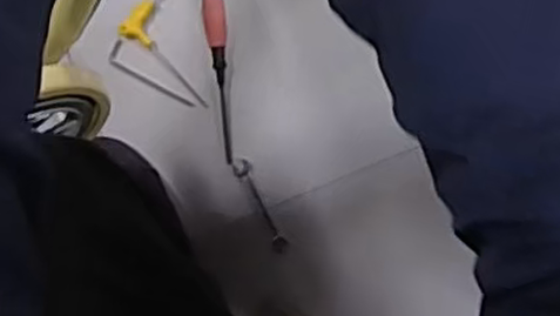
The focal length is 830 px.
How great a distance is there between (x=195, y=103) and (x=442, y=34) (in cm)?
70.4

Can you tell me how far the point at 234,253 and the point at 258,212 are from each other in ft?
0.193

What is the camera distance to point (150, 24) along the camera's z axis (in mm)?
1000

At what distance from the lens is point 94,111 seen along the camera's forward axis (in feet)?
2.575

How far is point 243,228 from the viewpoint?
99.2 centimetres

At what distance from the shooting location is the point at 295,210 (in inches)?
38.40

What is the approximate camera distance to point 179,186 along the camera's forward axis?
995 mm

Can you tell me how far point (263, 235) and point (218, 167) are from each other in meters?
0.097

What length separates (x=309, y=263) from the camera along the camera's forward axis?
3.197 feet

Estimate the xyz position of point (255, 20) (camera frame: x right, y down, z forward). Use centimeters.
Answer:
(-2.9, -15.8, 96.9)

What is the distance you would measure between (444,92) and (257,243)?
27.02 inches

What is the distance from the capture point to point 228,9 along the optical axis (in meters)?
0.976

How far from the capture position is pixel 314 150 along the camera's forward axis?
0.961m

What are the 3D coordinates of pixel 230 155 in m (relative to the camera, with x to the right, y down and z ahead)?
(-0.059, -0.002, 0.988)

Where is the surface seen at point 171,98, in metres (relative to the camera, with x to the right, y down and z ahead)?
(-0.130, -0.072, 0.999)

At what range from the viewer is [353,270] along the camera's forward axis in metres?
0.955

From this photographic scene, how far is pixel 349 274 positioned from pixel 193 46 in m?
0.326
